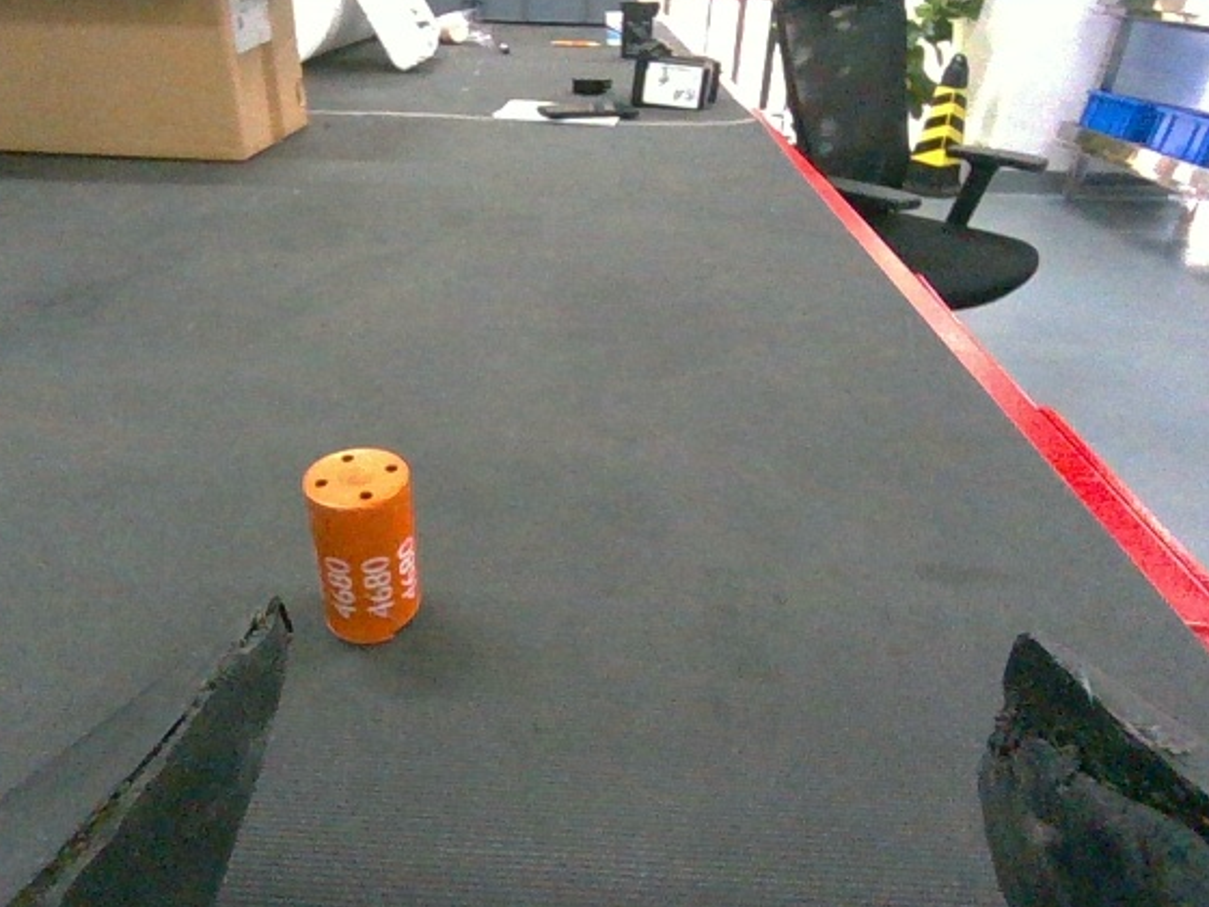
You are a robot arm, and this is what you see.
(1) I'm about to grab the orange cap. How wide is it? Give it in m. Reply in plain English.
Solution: Best guess: 0.043 metres.
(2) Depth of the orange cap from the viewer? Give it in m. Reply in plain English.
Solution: The orange cap sits about 0.364 metres away.
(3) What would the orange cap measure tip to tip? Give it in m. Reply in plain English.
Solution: 0.090 metres or so.
